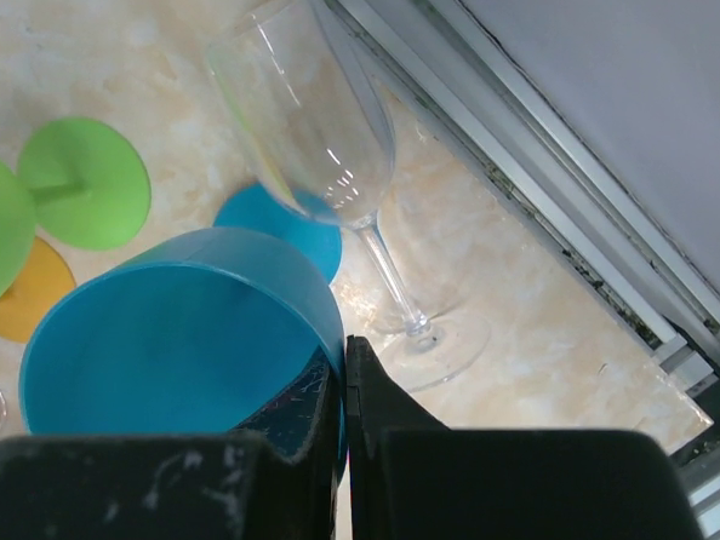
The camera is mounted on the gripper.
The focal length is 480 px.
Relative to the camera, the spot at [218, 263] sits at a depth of 11.2 cm.
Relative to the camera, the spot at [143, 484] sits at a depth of 3.1 cm.
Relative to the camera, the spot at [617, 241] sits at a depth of 32.1 cm.
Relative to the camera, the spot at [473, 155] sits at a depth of 26.8 cm.
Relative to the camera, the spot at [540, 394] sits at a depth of 30.2 cm.
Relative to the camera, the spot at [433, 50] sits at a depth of 28.5 cm.
